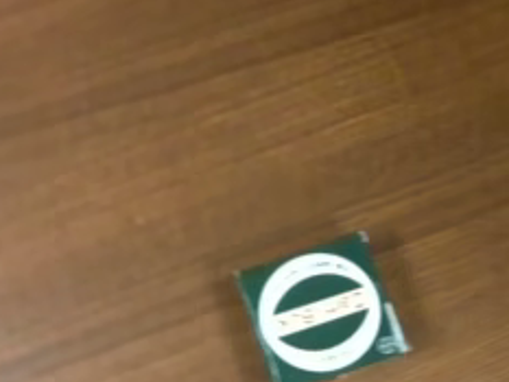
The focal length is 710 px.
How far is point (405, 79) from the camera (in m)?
0.384
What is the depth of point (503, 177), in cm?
37.5
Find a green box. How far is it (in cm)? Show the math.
Pixel: (322, 311)
Edges: (255, 335), (383, 291)
Span in pixels = sqrt((383 - 255)**2 + (335 - 291)**2) = 135 px
Physical span ~ 6.4 cm
Depth = focal length * physical span / span in pixels = 710 * 6.4 / 135 = 33.7 cm
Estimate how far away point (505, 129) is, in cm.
37.9
